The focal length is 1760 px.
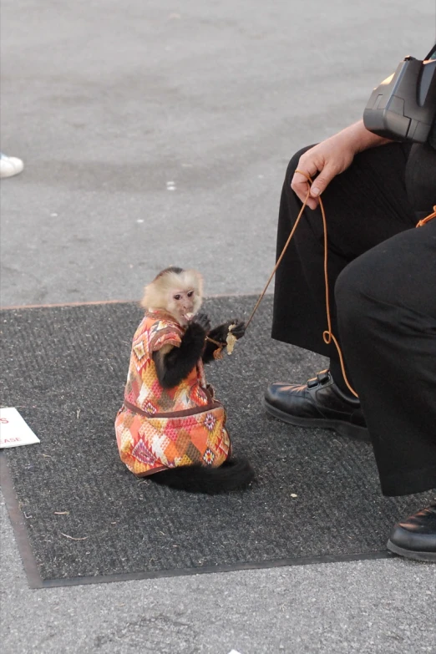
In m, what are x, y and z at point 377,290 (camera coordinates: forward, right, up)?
(4.06, 0.37, 0.08)

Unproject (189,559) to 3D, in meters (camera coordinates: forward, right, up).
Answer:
(4.22, -0.07, -0.56)

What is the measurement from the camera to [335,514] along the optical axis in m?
4.59

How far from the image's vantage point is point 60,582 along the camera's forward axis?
4047 mm

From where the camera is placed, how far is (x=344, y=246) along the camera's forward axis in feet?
16.7

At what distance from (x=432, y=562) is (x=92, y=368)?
1.96 m

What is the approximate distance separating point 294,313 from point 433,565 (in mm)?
1318

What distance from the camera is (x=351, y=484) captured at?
4.86 metres

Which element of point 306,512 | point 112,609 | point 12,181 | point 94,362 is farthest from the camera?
point 12,181

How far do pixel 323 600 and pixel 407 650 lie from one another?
1.07 ft

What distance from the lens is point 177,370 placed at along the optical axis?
4.40 metres

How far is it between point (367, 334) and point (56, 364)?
2.08 metres

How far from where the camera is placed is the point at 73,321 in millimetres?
6629

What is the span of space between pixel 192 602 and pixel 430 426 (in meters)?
0.70

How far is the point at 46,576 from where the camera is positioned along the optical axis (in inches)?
161

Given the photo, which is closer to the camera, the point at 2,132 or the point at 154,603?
the point at 154,603

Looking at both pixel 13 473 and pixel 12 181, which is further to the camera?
pixel 12 181

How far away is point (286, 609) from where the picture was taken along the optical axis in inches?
156

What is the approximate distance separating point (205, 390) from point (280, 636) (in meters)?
1.14

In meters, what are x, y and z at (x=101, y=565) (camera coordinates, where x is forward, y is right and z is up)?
(4.15, -0.27, -0.56)

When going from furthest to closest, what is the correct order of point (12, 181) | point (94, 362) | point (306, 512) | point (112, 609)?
point (12, 181), point (94, 362), point (306, 512), point (112, 609)

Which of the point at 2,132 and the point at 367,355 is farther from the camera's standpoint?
the point at 2,132

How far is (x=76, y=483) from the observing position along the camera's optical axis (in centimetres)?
477
